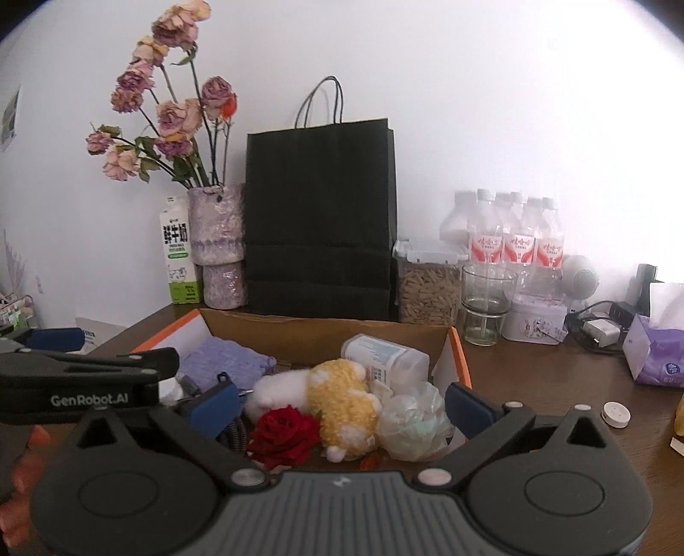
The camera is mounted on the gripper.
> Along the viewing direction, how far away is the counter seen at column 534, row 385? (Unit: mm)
338 mm
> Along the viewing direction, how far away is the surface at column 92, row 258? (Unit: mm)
826 mm
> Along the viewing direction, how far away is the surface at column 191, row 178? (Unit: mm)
530 mm
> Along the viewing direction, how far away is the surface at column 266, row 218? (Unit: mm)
514 mm
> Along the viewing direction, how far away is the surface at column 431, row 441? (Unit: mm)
214 mm
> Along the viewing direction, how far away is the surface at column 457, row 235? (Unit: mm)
532 mm
